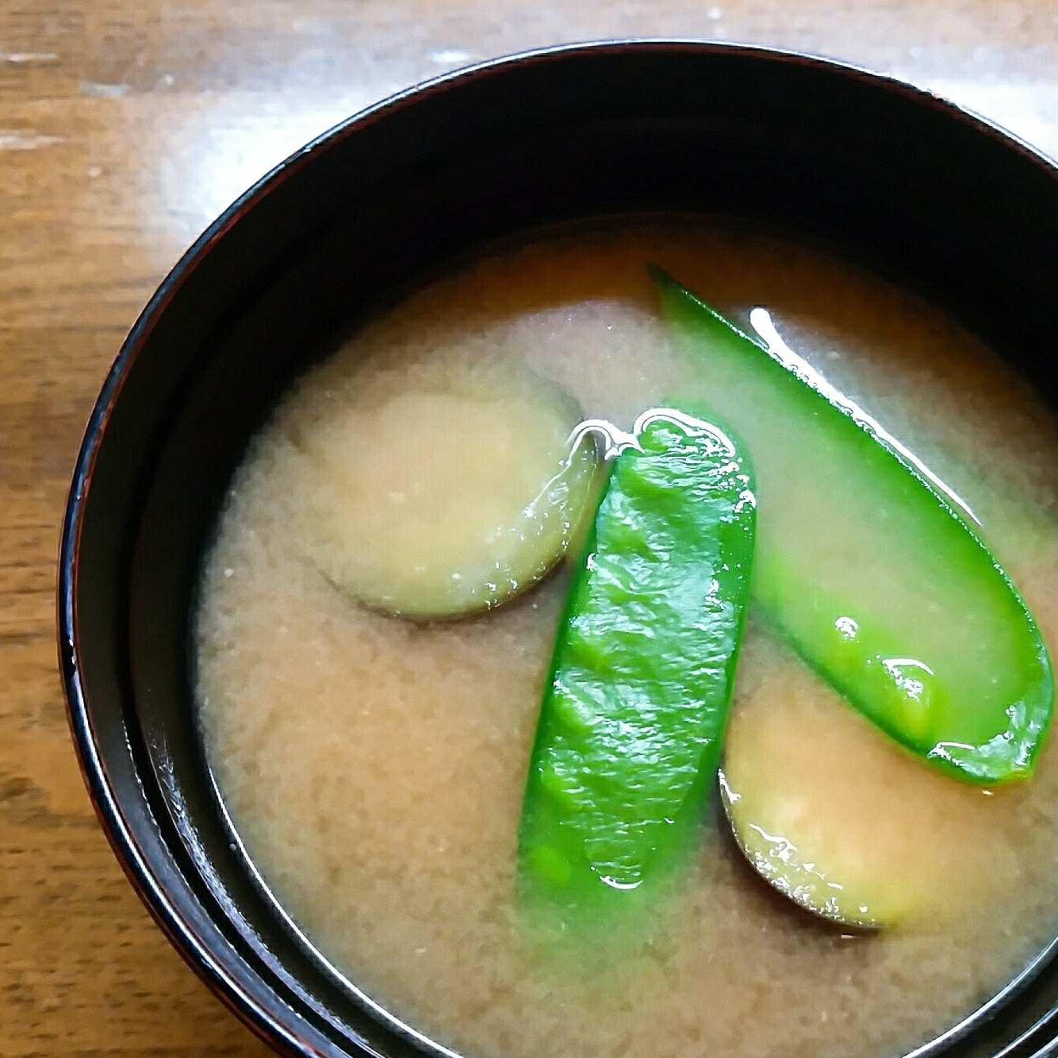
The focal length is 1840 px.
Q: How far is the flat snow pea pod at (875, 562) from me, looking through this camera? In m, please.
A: It's 0.186 m away.
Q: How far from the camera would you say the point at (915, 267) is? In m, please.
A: The depth is 0.197 m.
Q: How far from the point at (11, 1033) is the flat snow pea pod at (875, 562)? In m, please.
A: About 0.099 m, straight-line.
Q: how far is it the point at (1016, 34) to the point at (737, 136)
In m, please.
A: About 0.045 m, straight-line.
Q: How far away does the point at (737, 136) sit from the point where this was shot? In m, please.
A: I'd estimate 0.187 m.
